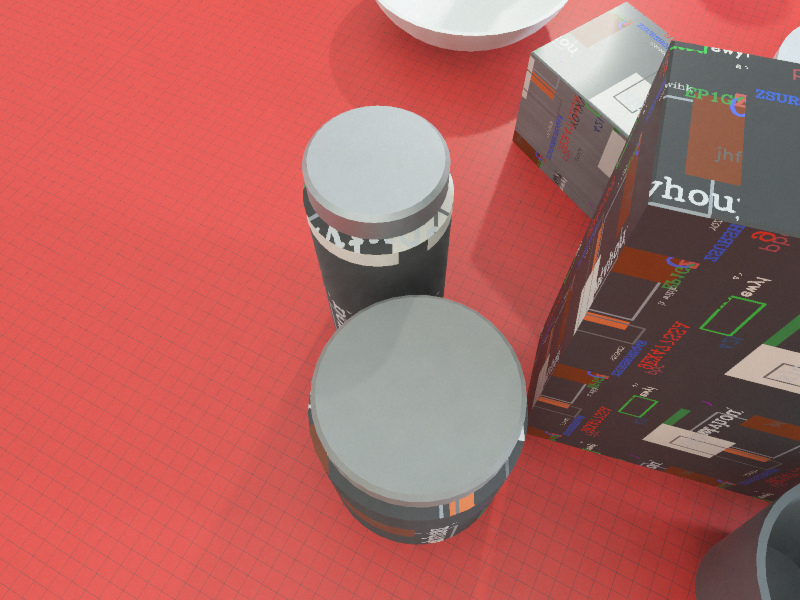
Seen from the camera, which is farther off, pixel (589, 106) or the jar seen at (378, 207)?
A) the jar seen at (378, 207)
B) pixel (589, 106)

B)

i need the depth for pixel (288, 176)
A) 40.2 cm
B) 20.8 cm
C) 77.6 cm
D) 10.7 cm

A)

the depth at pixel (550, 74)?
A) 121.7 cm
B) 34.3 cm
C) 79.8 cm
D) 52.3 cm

B)

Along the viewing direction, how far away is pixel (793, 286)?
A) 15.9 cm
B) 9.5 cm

A)

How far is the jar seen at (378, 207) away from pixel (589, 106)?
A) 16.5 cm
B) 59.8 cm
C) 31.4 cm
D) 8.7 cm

A)

